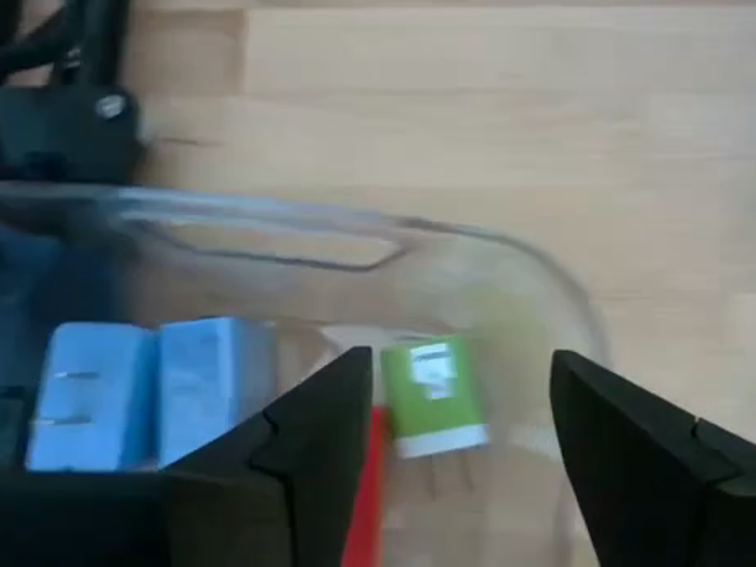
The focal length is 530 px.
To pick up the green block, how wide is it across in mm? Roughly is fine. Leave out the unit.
30
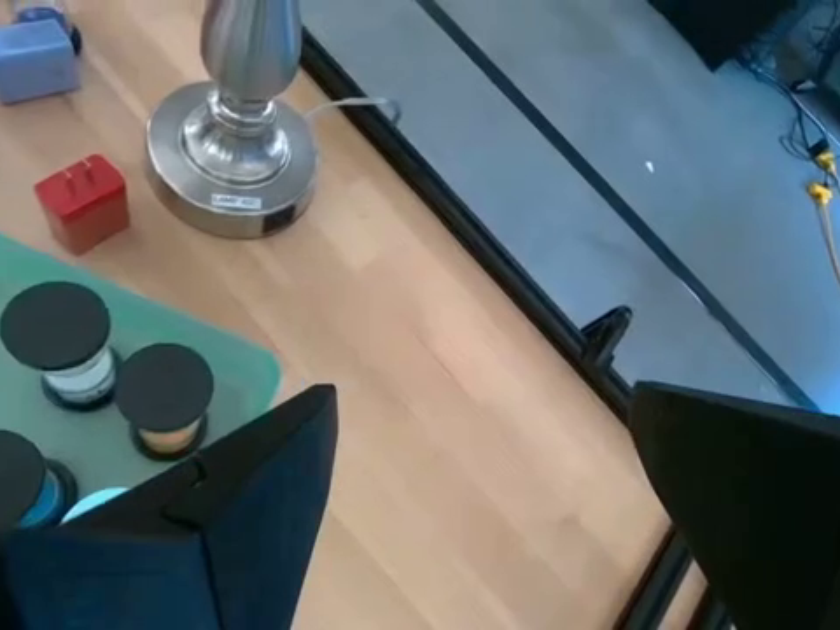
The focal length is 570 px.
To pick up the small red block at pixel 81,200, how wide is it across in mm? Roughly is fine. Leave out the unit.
53
